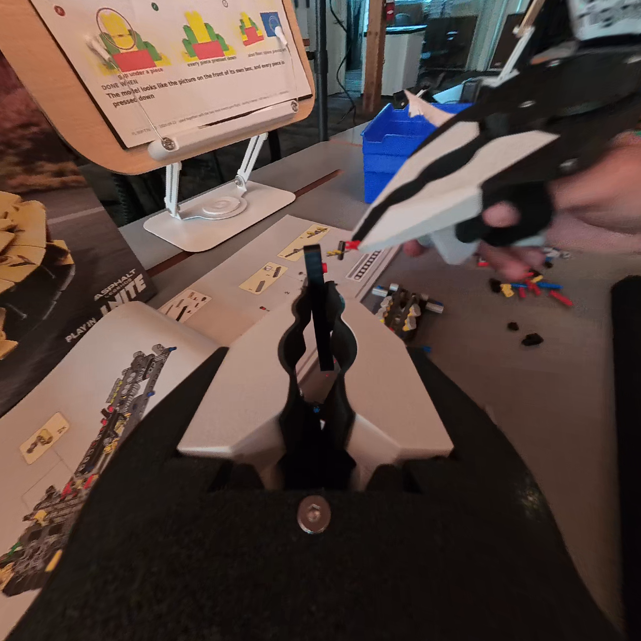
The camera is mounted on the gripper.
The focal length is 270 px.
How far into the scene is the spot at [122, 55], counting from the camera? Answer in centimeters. 26.5 cm
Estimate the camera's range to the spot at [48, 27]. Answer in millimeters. 231 mm
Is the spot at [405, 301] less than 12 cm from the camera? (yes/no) no
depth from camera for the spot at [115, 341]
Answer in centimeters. 24.5 cm
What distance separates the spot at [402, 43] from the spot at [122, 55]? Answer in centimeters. 543.9 cm
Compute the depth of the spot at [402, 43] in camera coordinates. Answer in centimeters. 400.4 cm
